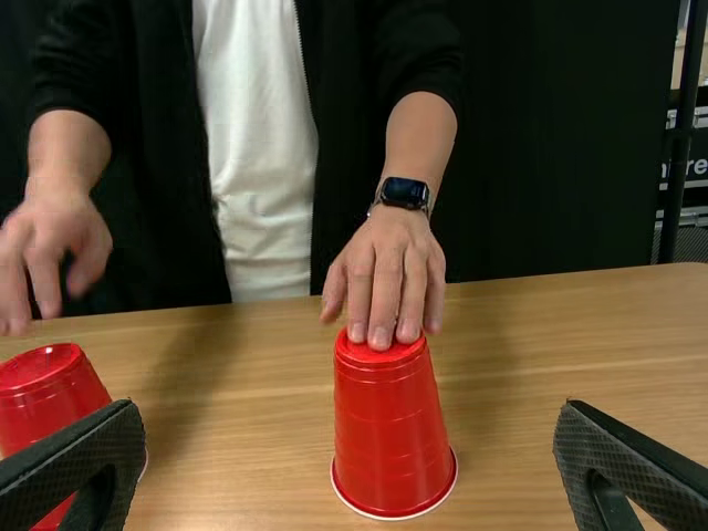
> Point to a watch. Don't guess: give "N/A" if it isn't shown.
405,194
